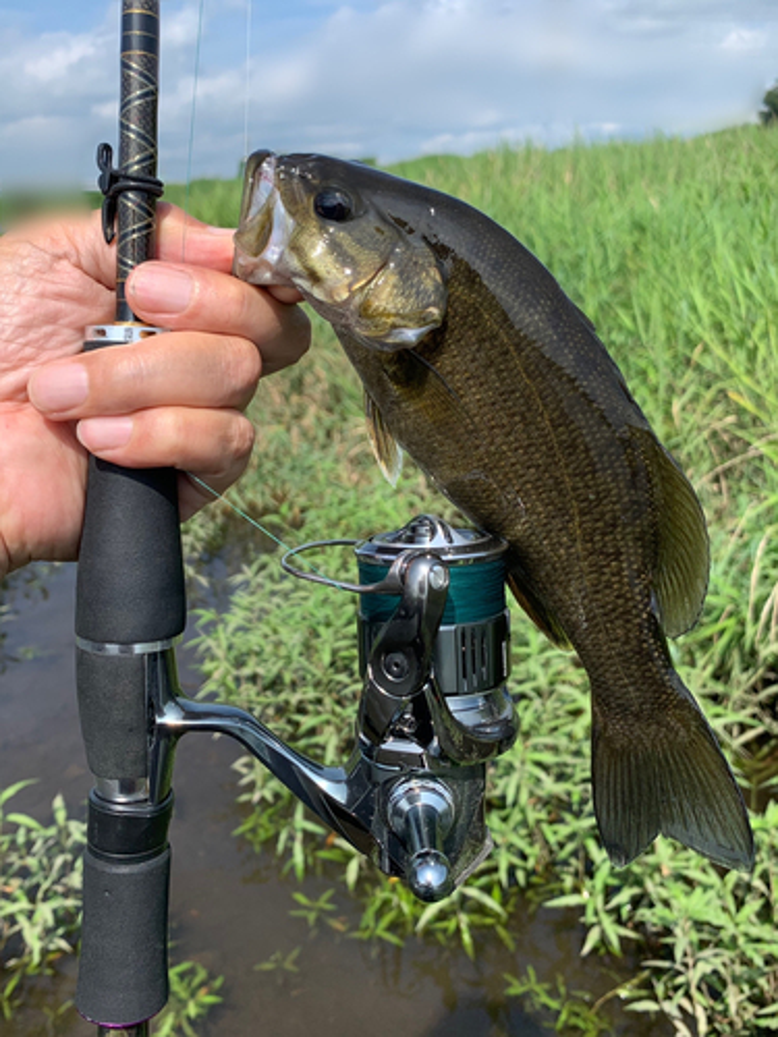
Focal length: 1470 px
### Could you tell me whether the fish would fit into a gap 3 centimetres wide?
No

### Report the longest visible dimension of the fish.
23.0 centimetres

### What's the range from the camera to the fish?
40.5 centimetres

